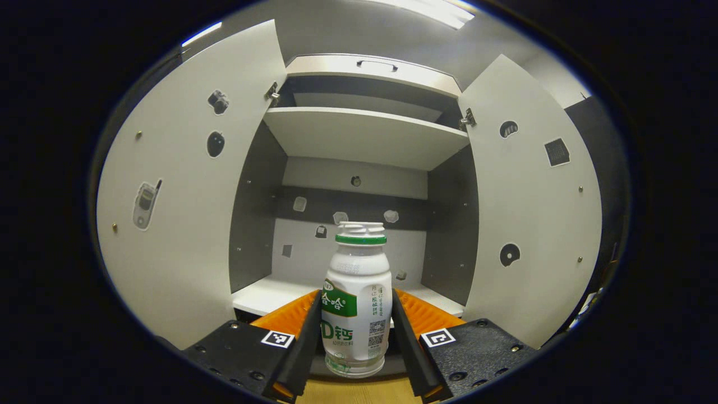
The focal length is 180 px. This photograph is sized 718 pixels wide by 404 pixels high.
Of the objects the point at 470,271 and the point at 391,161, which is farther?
the point at 391,161

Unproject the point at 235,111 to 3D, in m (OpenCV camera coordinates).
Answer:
(-0.194, -0.167, 0.196)

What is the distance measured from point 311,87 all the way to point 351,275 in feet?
1.737

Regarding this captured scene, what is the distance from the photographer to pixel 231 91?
0.533 ft

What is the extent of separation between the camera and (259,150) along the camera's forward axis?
339 millimetres

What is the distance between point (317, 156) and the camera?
0.534 meters

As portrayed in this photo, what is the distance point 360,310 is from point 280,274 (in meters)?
0.491

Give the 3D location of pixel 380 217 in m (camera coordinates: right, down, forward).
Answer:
(0.067, 0.044, 0.539)

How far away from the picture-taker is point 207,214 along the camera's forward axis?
0.183 meters

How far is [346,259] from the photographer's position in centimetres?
11.4

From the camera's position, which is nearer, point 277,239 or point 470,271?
point 470,271

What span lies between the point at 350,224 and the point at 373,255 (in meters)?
0.028

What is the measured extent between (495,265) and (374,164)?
46.9cm

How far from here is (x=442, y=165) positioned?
48.9 cm

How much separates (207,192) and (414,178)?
56.0cm

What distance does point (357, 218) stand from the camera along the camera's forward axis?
53.2 centimetres

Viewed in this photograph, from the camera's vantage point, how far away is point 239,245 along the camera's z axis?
0.962 feet

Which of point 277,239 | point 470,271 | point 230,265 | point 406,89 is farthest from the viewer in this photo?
point 277,239

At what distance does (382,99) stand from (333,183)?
32.7 centimetres

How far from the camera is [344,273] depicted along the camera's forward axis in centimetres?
11.0

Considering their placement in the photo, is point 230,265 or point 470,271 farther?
point 470,271

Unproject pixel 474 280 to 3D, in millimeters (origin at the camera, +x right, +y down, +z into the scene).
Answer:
(230, 170, 270)

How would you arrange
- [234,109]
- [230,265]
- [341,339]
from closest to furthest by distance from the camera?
[341,339] → [234,109] → [230,265]
